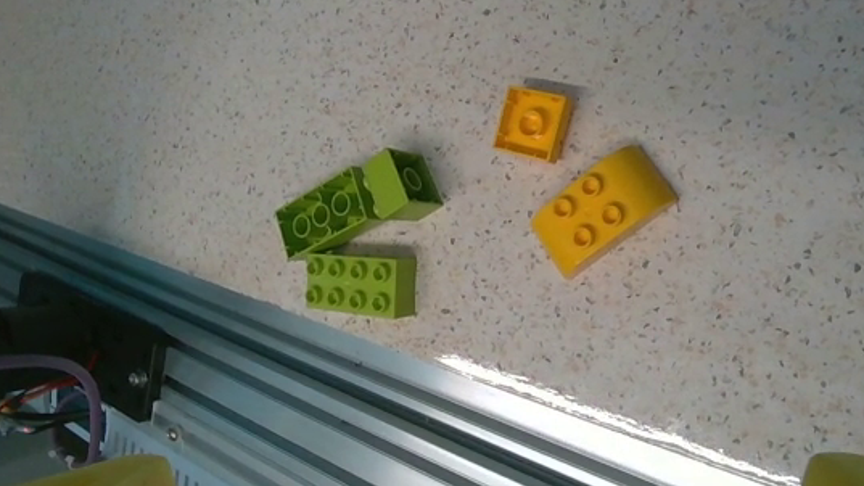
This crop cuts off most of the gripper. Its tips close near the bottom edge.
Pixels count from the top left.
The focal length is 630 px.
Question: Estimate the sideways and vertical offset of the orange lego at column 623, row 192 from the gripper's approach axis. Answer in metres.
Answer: 0.061 metres to the right; 0.026 metres down

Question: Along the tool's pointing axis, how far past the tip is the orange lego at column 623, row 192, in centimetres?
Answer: Approx. 18.8 centimetres

